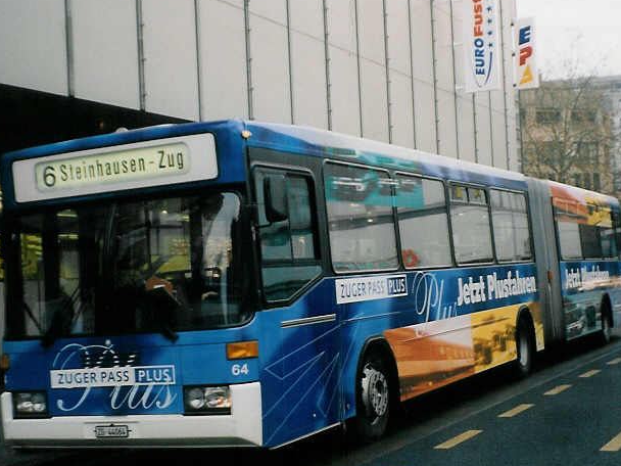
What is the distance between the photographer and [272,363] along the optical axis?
735 cm

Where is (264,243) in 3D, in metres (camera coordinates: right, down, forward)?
(-0.36, 0.08, 7.44)

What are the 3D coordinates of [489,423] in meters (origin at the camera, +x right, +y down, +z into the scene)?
(1.86, 1.98, 9.97)

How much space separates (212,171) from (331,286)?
174 cm

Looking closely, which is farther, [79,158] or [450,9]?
[450,9]

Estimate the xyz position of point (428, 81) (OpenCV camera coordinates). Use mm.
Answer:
(3056, -3932, 24849)

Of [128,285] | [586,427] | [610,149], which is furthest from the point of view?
[610,149]

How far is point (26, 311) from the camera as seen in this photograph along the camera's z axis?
7824mm

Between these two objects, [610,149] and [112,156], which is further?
[610,149]

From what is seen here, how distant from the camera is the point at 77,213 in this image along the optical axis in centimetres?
776

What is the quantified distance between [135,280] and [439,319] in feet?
14.8

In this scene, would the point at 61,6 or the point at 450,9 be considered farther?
the point at 450,9

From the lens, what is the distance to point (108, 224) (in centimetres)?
757

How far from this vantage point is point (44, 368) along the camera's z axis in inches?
301

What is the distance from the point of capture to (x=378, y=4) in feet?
73.5

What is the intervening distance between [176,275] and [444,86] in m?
19.6

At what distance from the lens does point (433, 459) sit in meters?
8.15

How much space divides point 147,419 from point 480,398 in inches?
238

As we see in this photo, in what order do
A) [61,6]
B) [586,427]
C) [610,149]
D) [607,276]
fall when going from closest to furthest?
1. [586,427]
2. [61,6]
3. [607,276]
4. [610,149]

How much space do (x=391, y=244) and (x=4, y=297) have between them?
384cm

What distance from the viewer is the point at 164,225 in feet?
24.2

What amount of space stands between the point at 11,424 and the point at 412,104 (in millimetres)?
17465

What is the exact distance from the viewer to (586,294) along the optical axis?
1791 cm
